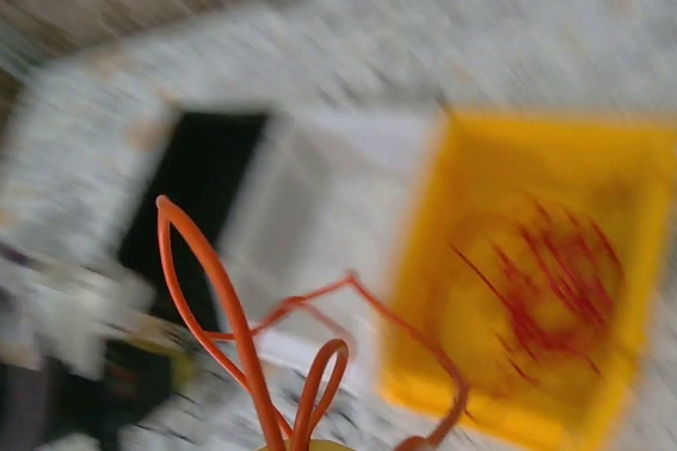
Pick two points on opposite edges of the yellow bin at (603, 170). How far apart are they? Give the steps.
Physical span: about 17.6 cm
Edge pixels: (489, 432), (570, 118)
Span in the image = sqrt((570 - 489)^2 + (432 - 118)^2) = 324 px
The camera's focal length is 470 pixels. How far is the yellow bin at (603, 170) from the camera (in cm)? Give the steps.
Distance = focal length * physical span / span in the image = 470 * 17.6 / 324 = 25.5 cm
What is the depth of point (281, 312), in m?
0.380
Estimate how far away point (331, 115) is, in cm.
32.5
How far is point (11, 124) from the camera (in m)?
0.707
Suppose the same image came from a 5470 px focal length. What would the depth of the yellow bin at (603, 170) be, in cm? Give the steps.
Distance = focal length * physical span / span in the image = 5470 * 17.6 / 324 = 297.1 cm
